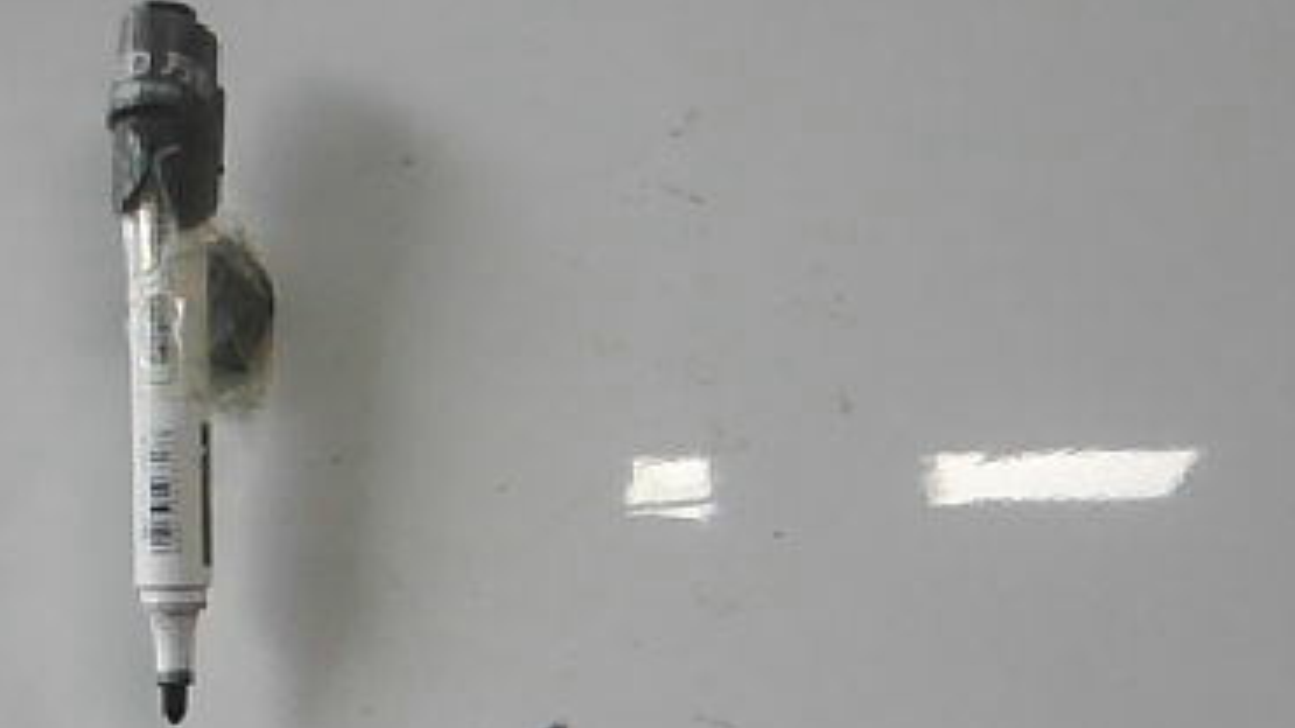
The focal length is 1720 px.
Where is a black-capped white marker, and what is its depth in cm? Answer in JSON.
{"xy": [166, 358], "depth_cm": 33.2}
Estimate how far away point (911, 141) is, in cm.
35.7
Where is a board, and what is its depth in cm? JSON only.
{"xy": [1083, 113], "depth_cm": 35.6}
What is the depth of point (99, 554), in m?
0.35
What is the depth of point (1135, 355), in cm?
35.5
